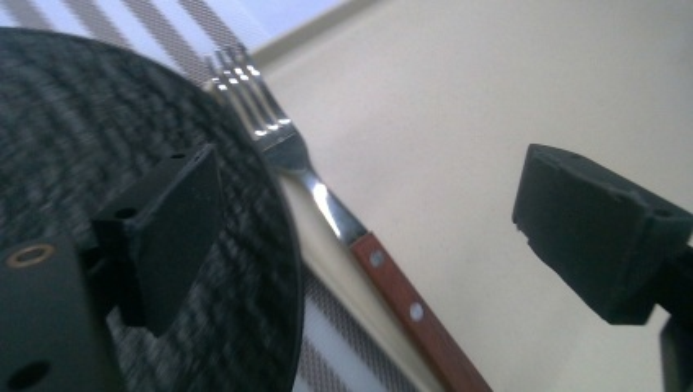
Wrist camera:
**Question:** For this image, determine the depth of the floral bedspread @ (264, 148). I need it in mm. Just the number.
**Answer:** not visible

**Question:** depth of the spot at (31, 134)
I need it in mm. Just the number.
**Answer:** 138

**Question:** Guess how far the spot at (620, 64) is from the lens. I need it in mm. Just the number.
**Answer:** 247

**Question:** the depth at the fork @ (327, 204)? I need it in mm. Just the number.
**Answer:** 166

